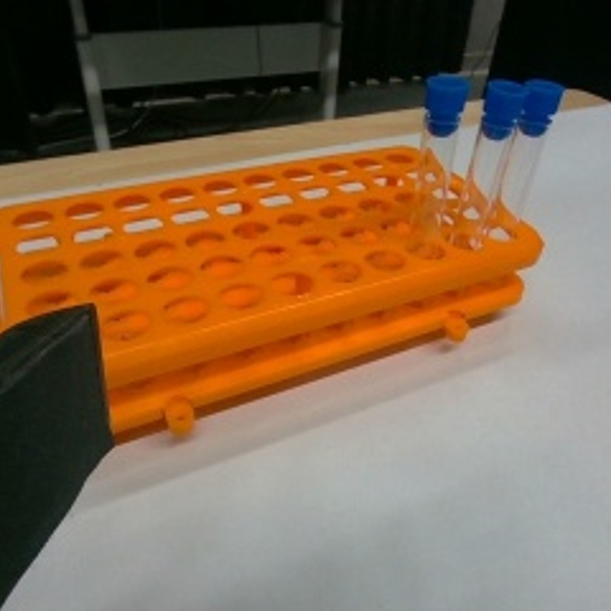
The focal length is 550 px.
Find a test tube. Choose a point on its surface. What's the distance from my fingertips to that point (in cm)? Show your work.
Where the fingertips would meet: at (370, 343), depth ≈ 11.4 cm
Test tube: at (543, 90), depth ≈ 22.8 cm
Forward = object depth - fingertip depth = 22.8 - 11.4 = 11.4 cm
Right of the fingertips ≈ 8.2 cm
Down from the fingertips ≈ -9.7 cm
Distance = sqrt(forward^2 + right^2 + down^2) = sqrt(11.4^2 + 8.2^2 + (-9.7)^2) = 17.1 cm
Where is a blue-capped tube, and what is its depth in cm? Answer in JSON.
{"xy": [444, 85], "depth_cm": 21.1}
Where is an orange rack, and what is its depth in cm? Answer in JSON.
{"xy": [250, 273], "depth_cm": 23.2}
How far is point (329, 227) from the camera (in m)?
0.27
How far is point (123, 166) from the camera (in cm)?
44.2
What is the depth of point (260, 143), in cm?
49.8
